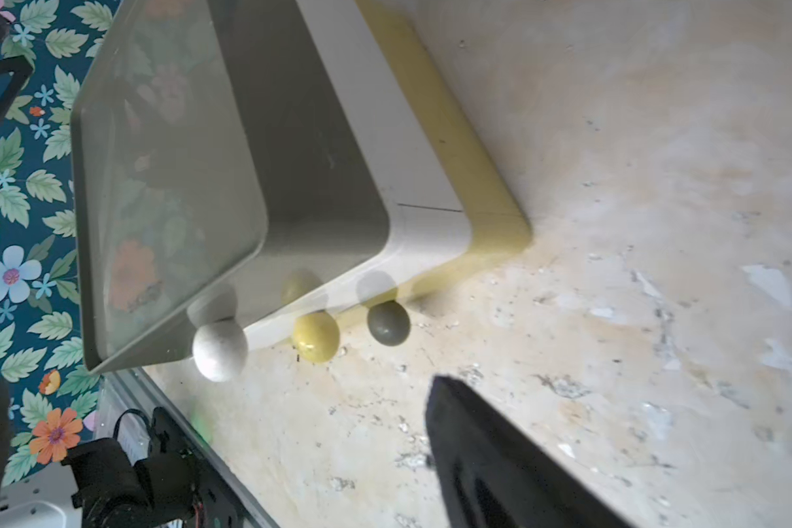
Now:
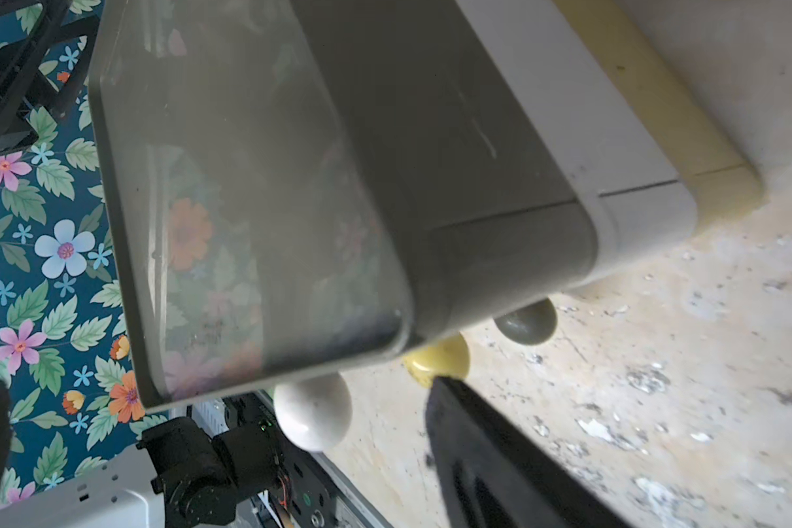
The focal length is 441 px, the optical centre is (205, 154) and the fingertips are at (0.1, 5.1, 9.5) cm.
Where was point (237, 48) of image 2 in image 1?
[189, 98]
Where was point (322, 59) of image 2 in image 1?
[239, 98]
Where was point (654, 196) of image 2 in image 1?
[440, 215]
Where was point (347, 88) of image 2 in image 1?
[249, 117]
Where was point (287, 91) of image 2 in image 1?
[217, 126]
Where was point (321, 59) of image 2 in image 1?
[238, 98]
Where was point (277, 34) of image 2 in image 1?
[215, 86]
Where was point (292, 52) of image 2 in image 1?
[223, 98]
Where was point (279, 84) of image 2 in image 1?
[213, 123]
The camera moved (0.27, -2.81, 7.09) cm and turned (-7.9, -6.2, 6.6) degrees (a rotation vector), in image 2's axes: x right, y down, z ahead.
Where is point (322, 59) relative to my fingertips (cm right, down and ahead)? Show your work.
Same point in image 1: (239, 98)
Lens distortion: small
Without the rotation = (239, 98) rotated by (7.9, 6.2, -6.6) degrees = (279, 27)
Disparity in x = 279 - 322 = -43 px
Pixels from centre = 279 - 205 = 74 px
Depth = (focal length * move right - pixels from centre * move ahead) / disparity = (441 * 0.27 - 74 * 7.09) / (-43) = (119.07 - 524.66) / (-43) = -405.59 / (-43) = 9.4 cm
Right of the camera = (x - centre x) * depth / focal length = (322 - 205) * 9.4 / 441 = 2.5 cm
Down from the camera = (y - centre y) * depth / focal length = (59 - 154) * 9.4 / 441 = -2.0 cm
From the fingertips = (right, down, depth) - fingertips = (2.5, -2.0, 9.4) - (0.1, 5.1, 9.5) = (2.4, -7.1, -0.1) cm
Between the fingers? no
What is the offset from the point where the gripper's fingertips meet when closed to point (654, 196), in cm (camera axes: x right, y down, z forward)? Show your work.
Same point in image 1: (440, 215)
Lens distortion: small
Without the rotation = (440, 215) rotated by (7.9, 6.2, -6.6) degrees = (506, 124)
Disparity in x = 506 - 654 = -148 px
Pixels from centre = 506 - 205 = 301 px
Depth = (focal length * move right - pixels from centre * move ahead) / disparity = (441 * 0.27 - 301 * 7.09) / (-148) = (119.07 - 2134.09) / (-148) = -2015.02 / (-148) = 13.6 cm
Right of the camera = (x - centre x) * depth / focal length = (654 - 205) * 13.6 / 441 = 13.8 cm
Down from the camera = (y - centre y) * depth / focal length = (196 - 154) * 13.6 / 441 = 1.3 cm
From the fingertips = (right, down, depth) - fingertips = (13.8, 1.3, 13.6) - (0.1, 5.1, 9.5) = (13.7, -3.8, 4.1) cm
Between the fingers? no
